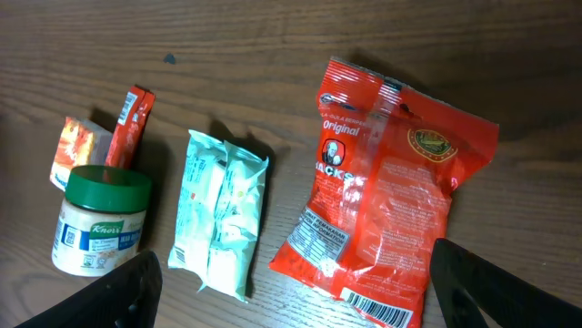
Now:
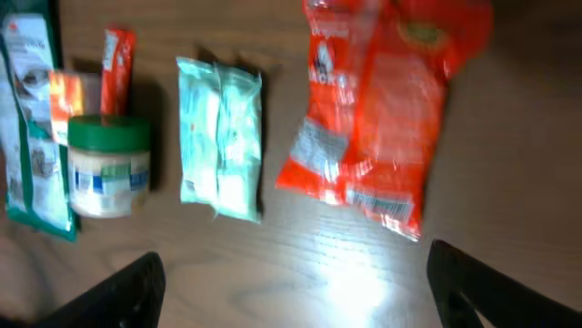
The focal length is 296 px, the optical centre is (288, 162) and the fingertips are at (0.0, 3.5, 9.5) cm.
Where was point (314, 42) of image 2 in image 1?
[324, 134]
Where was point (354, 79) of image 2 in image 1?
[360, 177]
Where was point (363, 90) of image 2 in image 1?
[368, 189]
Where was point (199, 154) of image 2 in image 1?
[195, 223]
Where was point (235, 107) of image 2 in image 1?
[239, 183]
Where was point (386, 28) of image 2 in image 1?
[396, 133]
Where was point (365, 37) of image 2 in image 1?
[374, 139]
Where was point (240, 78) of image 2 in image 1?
[248, 154]
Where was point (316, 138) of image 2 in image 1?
[316, 227]
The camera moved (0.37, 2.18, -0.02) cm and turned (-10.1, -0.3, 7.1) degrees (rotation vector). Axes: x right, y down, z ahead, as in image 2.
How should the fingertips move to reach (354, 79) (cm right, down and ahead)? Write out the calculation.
Match in image 1: (360, 177)
Lens distortion: small
Without the rotation = (360, 177) rotated by (10.1, 0.3, -7.1) degrees = (360, 115)
Parallax in y = 115 - 79 = 36 px
Pixels from centre = 115 - 162 = -47 px
Depth = (focal length * move down - pixels from centre * move ahead) / parallax = (296 * 2.18 - (-47) * (-0.02)) / 36 = (645.28 - 0.94) / 36 = 644.34 / 36 = 17.9 cm
Right of the camera = (x - centre x) * depth / focal length = (354 - 288) * 17.9 / 296 = 4.0 cm
Down from the camera = (y - centre y) * depth / focal length = (79 - 162) * 17.9 / 296 = -5.0 cm
Offset = (right, down, depth) - fingertips = (4.0, -5.0, 17.9) - (0.0, 3.5, 9.5) = (4.0, -8.5, 8.4) cm
Would the fingertips close on that exact spot? no
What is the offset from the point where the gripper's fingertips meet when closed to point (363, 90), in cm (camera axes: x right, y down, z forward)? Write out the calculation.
Match in image 1: (368, 189)
Lens distortion: small
Without the rotation = (368, 189) rotated by (10.1, 0.3, -7.1) degrees = (369, 127)
Parallax in y = 127 - 90 = 37 px
Pixels from centre = 127 - 162 = -35 px
Depth = (focal length * move down - pixels from centre * move ahead) / parallax = (296 * 2.18 - (-35) * (-0.02)) / 37 = (645.28 - 0.7) / 37 = 644.58 / 37 = 17.4 cm
Right of the camera = (x - centre x) * depth / focal length = (363 - 288) * 17.4 / 296 = 4.4 cm
Down from the camera = (y - centre y) * depth / focal length = (90 - 162) * 17.4 / 296 = -4.2 cm
Offset = (right, down, depth) - fingertips = (4.4, -4.2, 17.4) - (0.0, 3.5, 9.5) = (4.4, -7.7, 7.9) cm
Would the fingertips close on that exact spot? no
